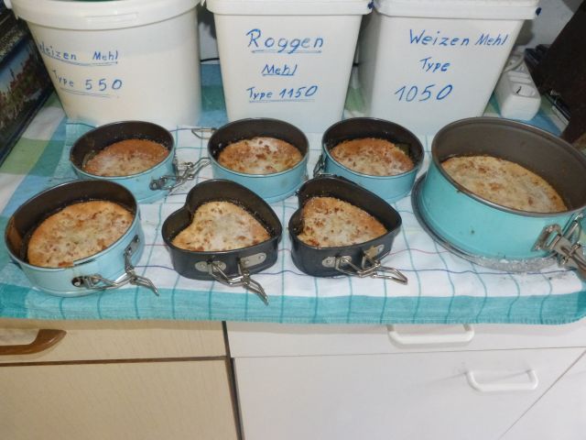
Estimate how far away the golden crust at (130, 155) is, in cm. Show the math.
Endpoints: (81, 168), (169, 150)
Actual size ≈ 11.4 cm
Size in pixels = √((169 − 81)² + (168 − 150)²) = 90 px
Focal length ≈ 420 px
Depth = focal length × actual size / size in pixels = 420 × 11.4 / 90 = 53.2 cm
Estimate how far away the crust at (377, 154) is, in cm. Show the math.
Endpoints: (331, 157), (410, 157)
Actual size ≈ 10.2 cm
Size in pixels = 410 − 331 = 79 px
Depth = focal length × actual size / size in pixels = 420 × 10.2 / 79 = 54.2 cm
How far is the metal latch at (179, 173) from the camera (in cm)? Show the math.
Endpoints: (150, 189), (208, 157)
Actual size ≈ 8.1 cm
Size in pixels = √((208 − 150)² + (189 − 157)²) = 66 px
Depth = focal length × actual size / size in pixels = 420 × 8.1 / 66 = 51.5 cm
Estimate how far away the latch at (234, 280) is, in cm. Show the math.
Endpoints: (200, 265), (267, 297)
Actual size ≈ 7.2 cm
Size in pixels = √((267 − 200)² + (297 − 265)²) = 74 px
Depth = focal length × actual size / size in pixels = 420 × 7.2 / 74 = 40.9 cm
